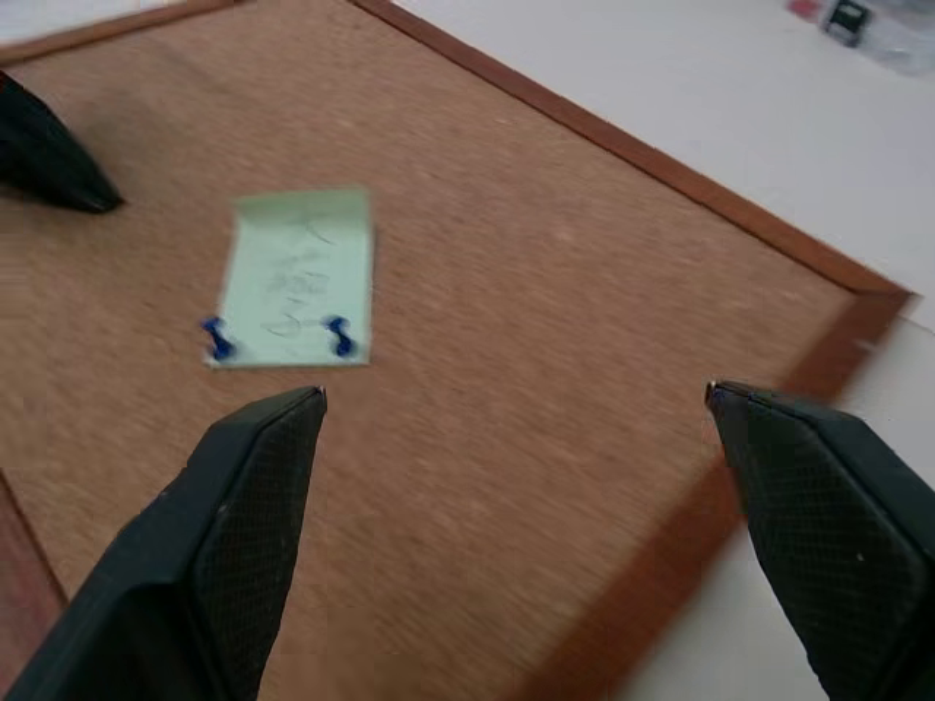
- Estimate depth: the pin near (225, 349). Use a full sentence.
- In camera coordinates, the pin near (225, 349) has a depth of 17.8 cm.
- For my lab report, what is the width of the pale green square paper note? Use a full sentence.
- To grasp the pale green square paper note, the gripper must open about 5.0 cm.
